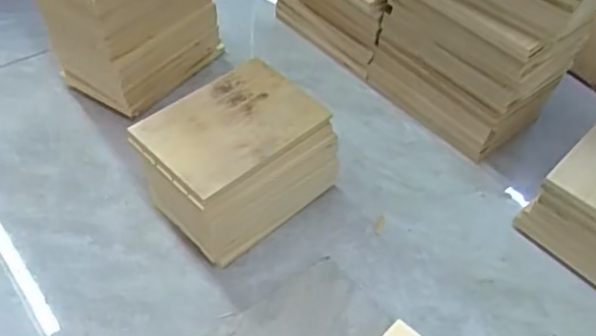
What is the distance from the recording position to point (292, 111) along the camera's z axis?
40.8 cm

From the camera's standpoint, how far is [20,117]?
18.91 inches

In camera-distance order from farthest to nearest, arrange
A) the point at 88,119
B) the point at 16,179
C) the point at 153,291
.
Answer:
1. the point at 88,119
2. the point at 16,179
3. the point at 153,291

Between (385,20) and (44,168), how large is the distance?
28.0cm

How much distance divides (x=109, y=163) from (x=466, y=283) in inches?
10.39

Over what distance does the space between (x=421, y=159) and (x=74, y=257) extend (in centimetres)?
26.1

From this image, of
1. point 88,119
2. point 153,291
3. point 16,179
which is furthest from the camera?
point 88,119

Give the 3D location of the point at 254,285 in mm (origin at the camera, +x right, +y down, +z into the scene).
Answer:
(-28, 75, 400)

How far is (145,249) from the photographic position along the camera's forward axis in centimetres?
41.3

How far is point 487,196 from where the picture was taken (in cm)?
47.3

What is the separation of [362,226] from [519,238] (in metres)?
0.11

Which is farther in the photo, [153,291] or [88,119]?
[88,119]

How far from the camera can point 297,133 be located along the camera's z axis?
40.0 centimetres

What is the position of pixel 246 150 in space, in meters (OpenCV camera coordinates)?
(-0.032, -0.011, 0.384)

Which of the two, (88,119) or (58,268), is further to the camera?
(88,119)

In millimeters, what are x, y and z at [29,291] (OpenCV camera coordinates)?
(-166, 77, 388)

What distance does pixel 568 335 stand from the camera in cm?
39.6

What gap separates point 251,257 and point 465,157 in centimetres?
19.3

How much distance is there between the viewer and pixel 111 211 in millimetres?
432

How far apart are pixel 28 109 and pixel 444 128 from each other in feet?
1.07

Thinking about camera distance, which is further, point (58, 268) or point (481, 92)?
point (481, 92)

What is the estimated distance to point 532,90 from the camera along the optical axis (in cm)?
45.6

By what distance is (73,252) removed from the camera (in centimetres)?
40.8
